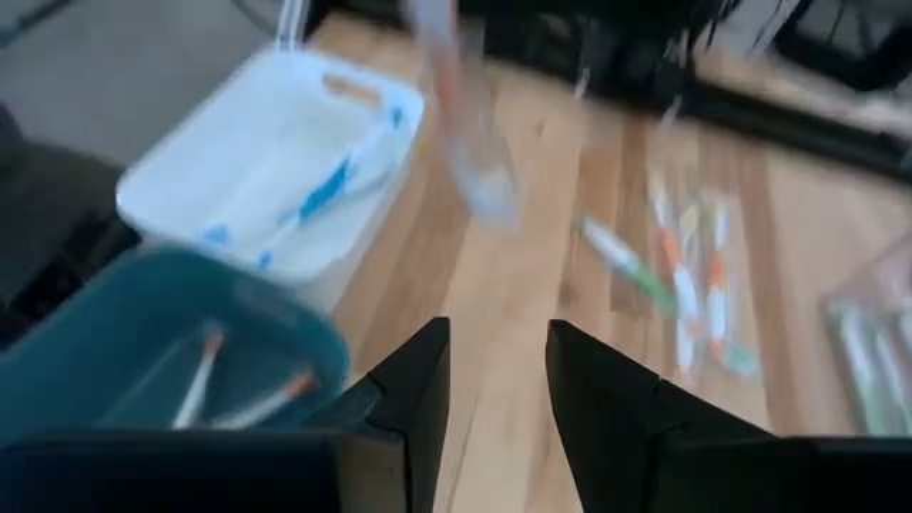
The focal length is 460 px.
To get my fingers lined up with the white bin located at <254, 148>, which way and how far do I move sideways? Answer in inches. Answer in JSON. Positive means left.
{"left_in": 7.1}

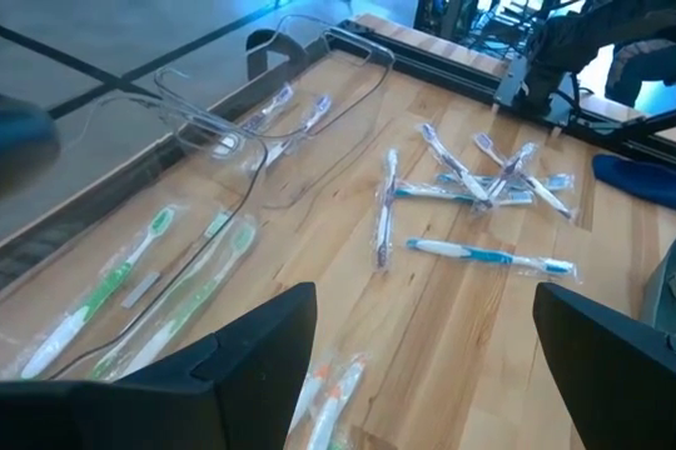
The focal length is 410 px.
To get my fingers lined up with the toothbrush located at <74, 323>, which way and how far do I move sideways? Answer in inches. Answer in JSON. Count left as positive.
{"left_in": 10.6}

